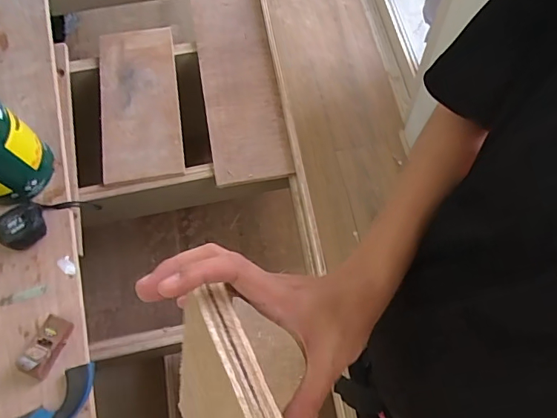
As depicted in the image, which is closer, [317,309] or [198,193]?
[317,309]

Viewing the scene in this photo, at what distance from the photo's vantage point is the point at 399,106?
1609 mm

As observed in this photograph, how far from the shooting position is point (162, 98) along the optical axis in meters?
1.215

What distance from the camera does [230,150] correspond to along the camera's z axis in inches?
44.54

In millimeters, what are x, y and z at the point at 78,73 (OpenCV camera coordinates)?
(-525, -354, 1243)

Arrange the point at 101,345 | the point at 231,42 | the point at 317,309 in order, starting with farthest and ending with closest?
the point at 231,42, the point at 101,345, the point at 317,309

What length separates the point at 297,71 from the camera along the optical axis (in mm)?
1689

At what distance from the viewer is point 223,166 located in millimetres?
1096

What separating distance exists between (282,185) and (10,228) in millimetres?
654

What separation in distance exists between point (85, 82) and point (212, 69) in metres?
0.347

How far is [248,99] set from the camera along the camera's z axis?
3.849 ft

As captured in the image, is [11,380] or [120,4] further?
[120,4]

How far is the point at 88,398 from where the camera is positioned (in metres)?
0.768

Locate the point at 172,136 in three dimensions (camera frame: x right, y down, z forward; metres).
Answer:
(-0.263, -0.178, 1.148)

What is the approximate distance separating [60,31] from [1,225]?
1233mm

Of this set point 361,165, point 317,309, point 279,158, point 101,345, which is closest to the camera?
point 317,309

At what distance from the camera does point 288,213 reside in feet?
5.131

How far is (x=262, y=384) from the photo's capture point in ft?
0.774

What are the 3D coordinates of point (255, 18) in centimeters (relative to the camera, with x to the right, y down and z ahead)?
(-5.7, -51.7, 125.5)

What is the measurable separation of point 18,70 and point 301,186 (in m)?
0.659

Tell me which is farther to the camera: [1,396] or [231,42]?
[231,42]

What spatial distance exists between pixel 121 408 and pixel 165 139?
728mm

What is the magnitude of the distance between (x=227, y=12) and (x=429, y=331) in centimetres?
119.5
